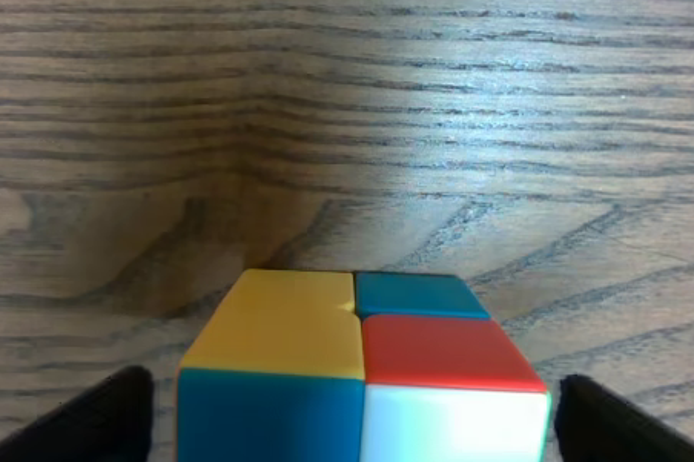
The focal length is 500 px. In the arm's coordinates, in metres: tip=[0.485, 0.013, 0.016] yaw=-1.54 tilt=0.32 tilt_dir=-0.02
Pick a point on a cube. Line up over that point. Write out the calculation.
Cube: pixel (324, 320)
Where the gripper would land: (352, 391)
Offset right in the image ≈ -0.005 m
Offset up in the image ≈ 0.018 m
Image right, in the arm's axes = (cos(yaw), sin(yaw)) = (cos(-1.54), sin(-1.54)) = (0.031, -1.000)
Image up, in the arm's axes = (-sin(yaw), cos(yaw)) = (1.000, 0.031)
Move = offset right × image right + offset up × image up = -0.005 × (0.031, -1.000) + 0.018 × (1.000, 0.031) = (0.018, 0.006) m
New position = tip + move = (0.485, 0.013) + (0.018, 0.006) = (0.503, 0.019) m
Distance to move = √(0.018² + 0.006²) = 0.019 m
Already lined up (within 0.02 m)? 0.019 < 0.02, so yes
